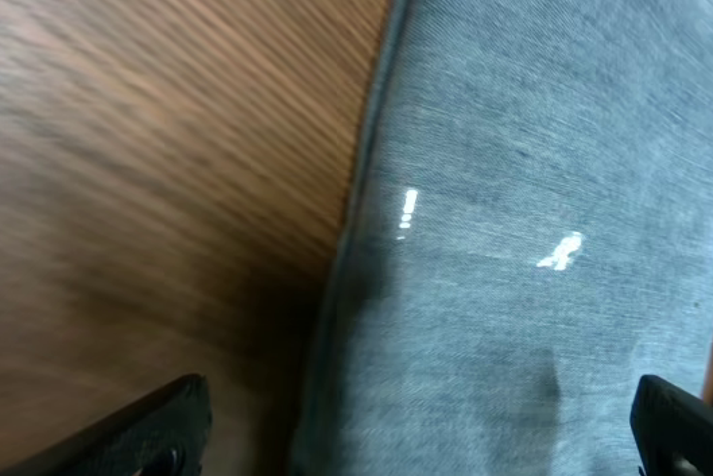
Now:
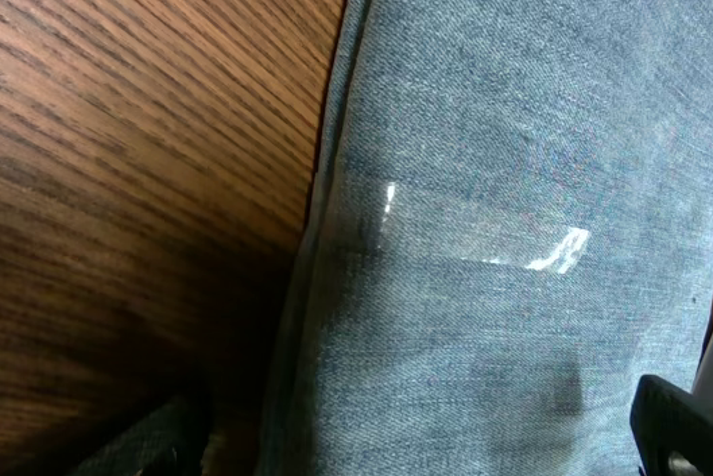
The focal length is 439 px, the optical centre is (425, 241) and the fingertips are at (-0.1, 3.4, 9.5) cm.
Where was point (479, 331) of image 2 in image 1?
[484, 316]
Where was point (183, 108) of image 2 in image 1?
[252, 130]
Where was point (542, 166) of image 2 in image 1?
[538, 177]
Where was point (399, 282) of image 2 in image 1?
[414, 268]
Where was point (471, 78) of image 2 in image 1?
[475, 106]
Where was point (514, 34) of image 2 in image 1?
[511, 70]
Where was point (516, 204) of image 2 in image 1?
[516, 208]
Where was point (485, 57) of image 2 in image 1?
[488, 89]
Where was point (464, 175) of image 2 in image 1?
[469, 184]
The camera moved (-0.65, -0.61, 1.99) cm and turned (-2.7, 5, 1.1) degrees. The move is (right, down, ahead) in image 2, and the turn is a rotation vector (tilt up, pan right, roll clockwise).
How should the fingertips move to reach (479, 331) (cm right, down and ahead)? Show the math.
In image 1: (484, 316)
Lens distortion: small
Without the rotation = (484, 316) rotated by (2.7, -5, -1.1) degrees = (446, 294)
Parallax in y = 294 - 331 = -37 px
Pixels from centre = 294 - 241 = 53 px
Depth = (focal length × move down - pixels from centre × move ahead) / parallax = (439 × (-0.61) - 53 × 1.99) / (-37) = (-267.79 - 105.47) / (-37) = -373.26 / (-37) = 10.1 cm
Right of the camera = (x - centre x) × depth / focal length = (479 - 425) × 10.1 / 439 = 1.2 cm
Down from the camera = (y - centre y) × depth / focal length = (331 - 241) × 10.1 / 439 = 2.1 cm
From the fingertips = (right, down, depth) - fingertips = (1.2, 2.1, 10.1) - (-0.1, 3.4, 9.5) = (1.3, -1.3, 0.6) cm
Between the fingers? maybe
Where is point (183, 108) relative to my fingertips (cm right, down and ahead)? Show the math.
In image 1: (252, 130)
Lens distortion: small
Without the rotation = (252, 130) rotated by (2.7, -5, -1.1) degrees = (201, 107)
Parallax in x = 201 - 183 = 18 px
Pixels from centre = 201 - 425 = -224 px
Depth = (focal length × move right - pixels from centre × move ahead) / parallax = (439 × (-0.65) - (-224) × 1.99) / 18 = (-285.35 - (-445.76)) / 18 = 160.41 / 18 = 8.9 cm
Right of the camera = (x - centre x) × depth / focal length = (183 - 425) × 8.9 / 439 = -4.9 cm
Down from the camera = (y - centre y) × depth / focal length = (108 - 241) × 8.9 / 439 = -2.7 cm
From the fingertips = (right, down, depth) - fingertips = (-4.9, -2.7, 8.9) - (-0.1, 3.4, 9.5) = (-4.8, -6.1, -0.6) cm
Between the fingers? no
